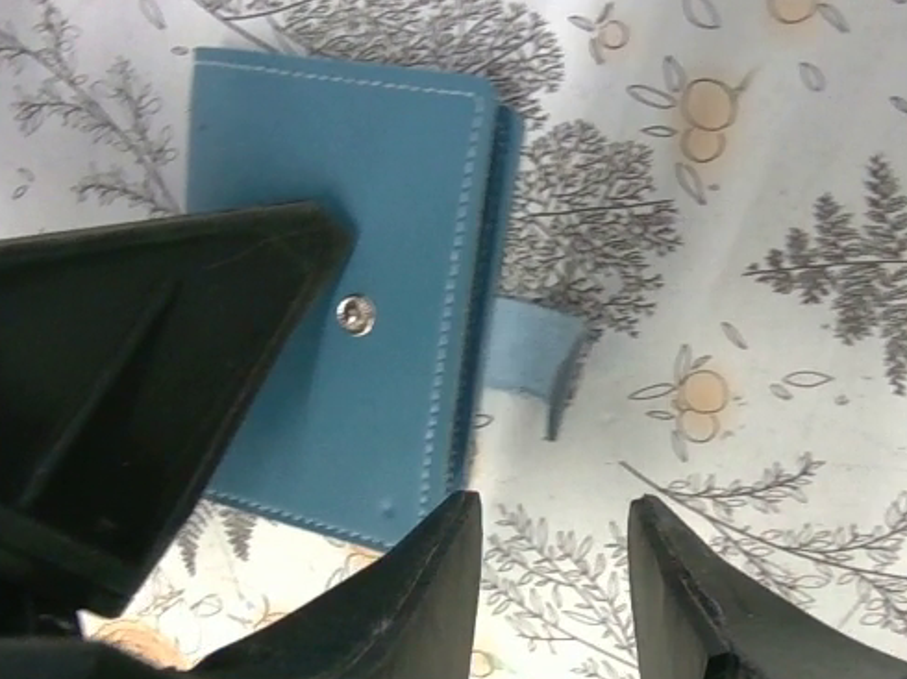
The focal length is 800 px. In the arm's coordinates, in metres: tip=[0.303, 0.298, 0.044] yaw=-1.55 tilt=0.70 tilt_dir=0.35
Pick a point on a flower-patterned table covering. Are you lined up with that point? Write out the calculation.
Flower-patterned table covering: pixel (894, 184)
Where the gripper would land if lowered straight down: (601, 458)
Offset right in the picture ≈ 0.060 m
Offset up in the picture ≈ 0.061 m
Picture right, in the arm's axes = (cos(yaw), sin(yaw)) = (cos(-1.55), sin(-1.55)) = (0.021, -1.000)
Picture up, in the arm's axes = (-sin(yaw), cos(yaw)) = (1.000, 0.021)
Move = offset right × picture right + offset up × picture up = 0.060 × (0.021, -1.000) + 0.061 × (1.000, 0.021) = (0.062, -0.059) m
Goal = tip + move = (0.303, 0.298) + (0.062, -0.059) = (0.365, 0.239) m
Length of the move = √(0.062² + (-0.059)²) = 0.086 m
Lined up (within 0.02 m)? 0.086 ≥ 0.02, so no
